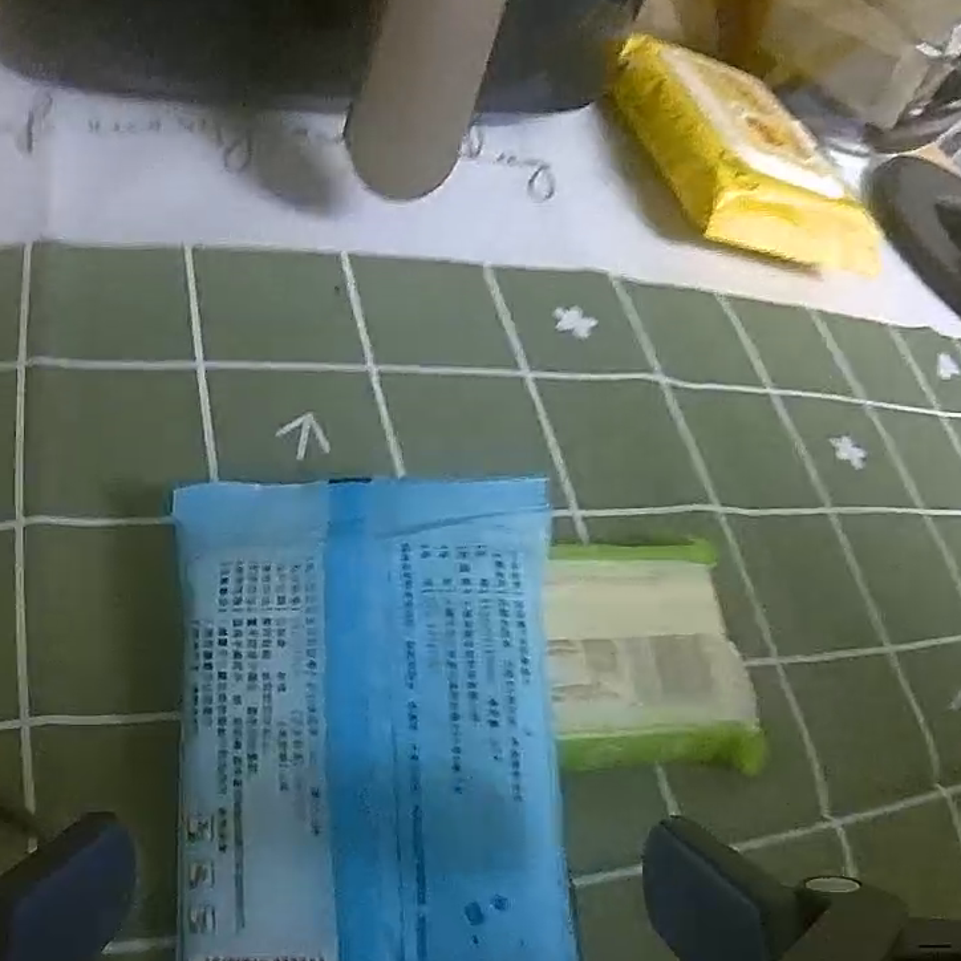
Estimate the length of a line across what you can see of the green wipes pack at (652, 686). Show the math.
Physical span ~ 5.3 cm
Endpoints: (652, 546), (652, 765)
Span in pixels = 765 - 546 = 219 px
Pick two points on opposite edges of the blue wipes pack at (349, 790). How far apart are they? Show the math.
Physical span ~ 7.1 cm
Endpoints: (181, 792), (560, 788)
Span in pixels = sqrt((560 - 181)**2 + (792 - 788)**2) = 379 px
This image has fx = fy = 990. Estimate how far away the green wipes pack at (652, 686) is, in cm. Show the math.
Distance = focal length * physical span / span in pixels = 990 * 5.3 / 219 = 24.0 cm
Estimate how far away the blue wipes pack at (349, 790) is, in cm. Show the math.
Distance = focal length * physical span / span in pixels = 990 * 7.1 / 379 = 18.5 cm
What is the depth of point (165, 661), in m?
0.21
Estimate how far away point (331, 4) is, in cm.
27.2
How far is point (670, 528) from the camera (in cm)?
26.9
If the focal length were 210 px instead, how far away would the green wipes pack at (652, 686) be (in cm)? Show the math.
Distance = focal length * physical span / span in pixels = 210 * 5.3 / 219 = 5.1 cm
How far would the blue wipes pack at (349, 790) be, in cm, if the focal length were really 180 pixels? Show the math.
Distance = focal length * physical span / span in pixels = 180 * 7.1 / 379 = 3.4 cm
